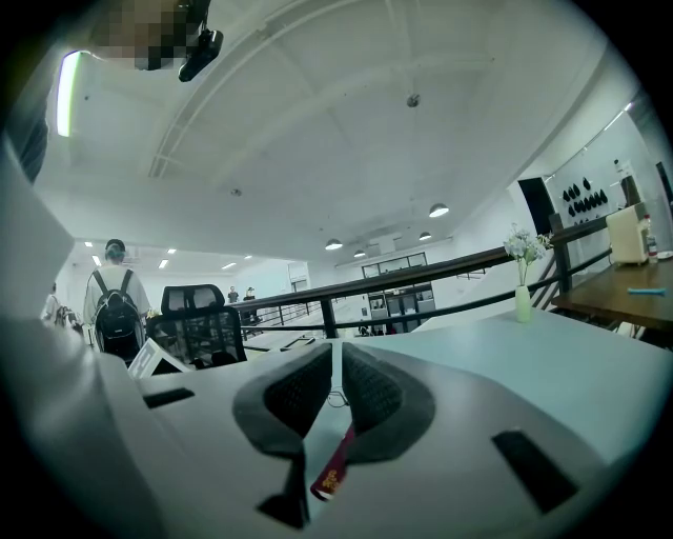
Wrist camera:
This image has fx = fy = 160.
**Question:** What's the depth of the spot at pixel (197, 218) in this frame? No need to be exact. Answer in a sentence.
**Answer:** The distance between the lens and the spot at pixel (197, 218) is 2.30 m.

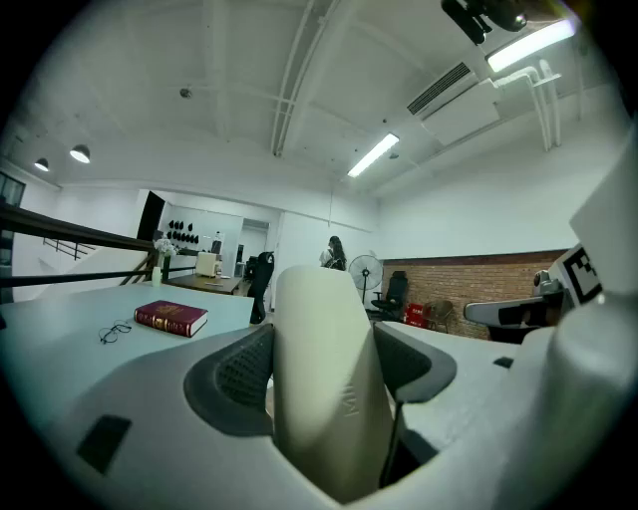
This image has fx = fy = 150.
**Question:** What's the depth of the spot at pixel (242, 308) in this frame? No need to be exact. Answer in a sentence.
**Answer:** The distance between the lens and the spot at pixel (242, 308) is 0.76 m.

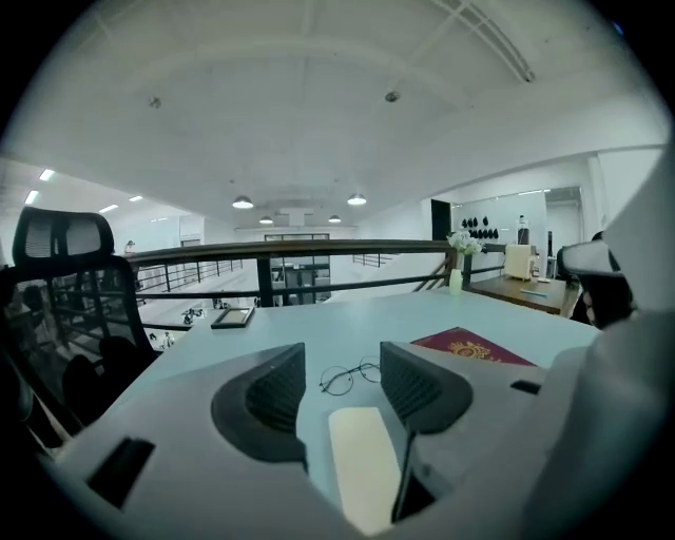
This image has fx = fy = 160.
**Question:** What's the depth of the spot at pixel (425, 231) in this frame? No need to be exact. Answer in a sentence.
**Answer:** The distance between the lens and the spot at pixel (425, 231) is 3.75 m.

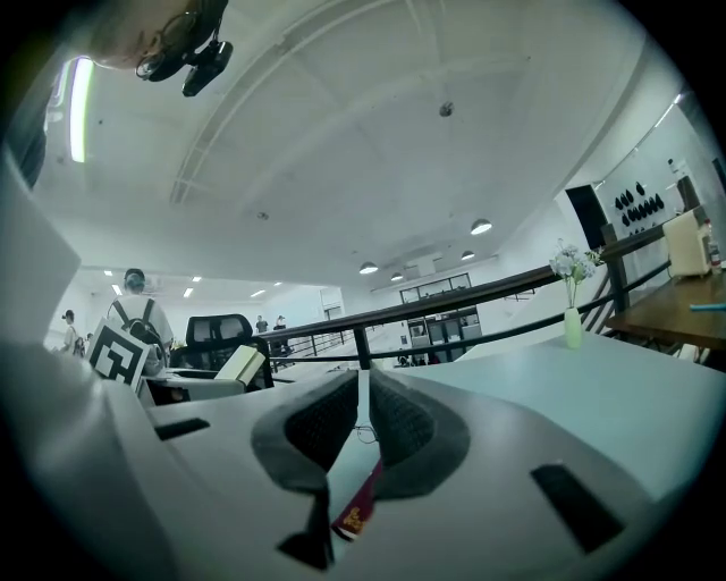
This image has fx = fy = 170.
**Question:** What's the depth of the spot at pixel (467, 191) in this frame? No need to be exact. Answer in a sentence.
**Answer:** The distance between the lens and the spot at pixel (467, 191) is 3.33 m.

